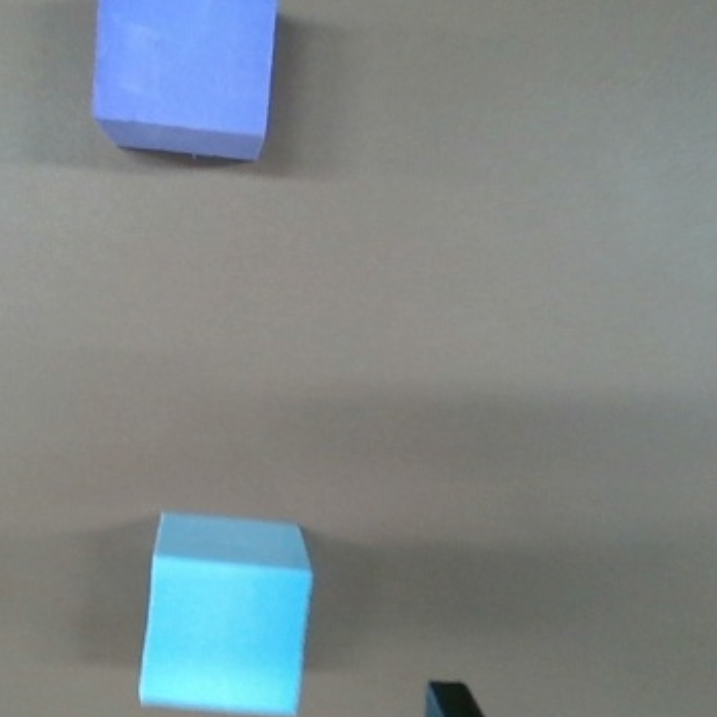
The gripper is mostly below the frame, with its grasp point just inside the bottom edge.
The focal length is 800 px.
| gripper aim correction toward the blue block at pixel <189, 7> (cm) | left by 0.9; up by 18.1 |
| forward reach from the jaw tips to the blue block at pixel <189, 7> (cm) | 12.6 |
